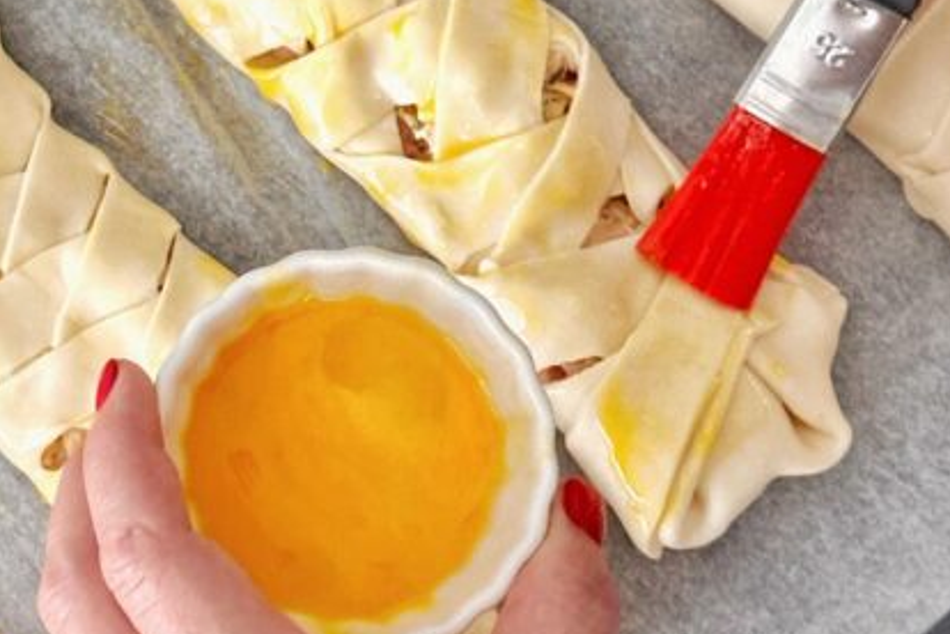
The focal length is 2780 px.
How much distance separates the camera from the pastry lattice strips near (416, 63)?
It's about 66.4 centimetres away.
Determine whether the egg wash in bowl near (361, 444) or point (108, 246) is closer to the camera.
the egg wash in bowl near (361, 444)
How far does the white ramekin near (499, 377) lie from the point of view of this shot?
Roughly 59.1 centimetres from the viewpoint.
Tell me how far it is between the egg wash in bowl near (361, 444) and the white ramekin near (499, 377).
I'd say 3.6 centimetres.
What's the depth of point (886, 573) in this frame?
Close to 67.0 centimetres.
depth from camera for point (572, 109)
Estimated at 65.8 centimetres.
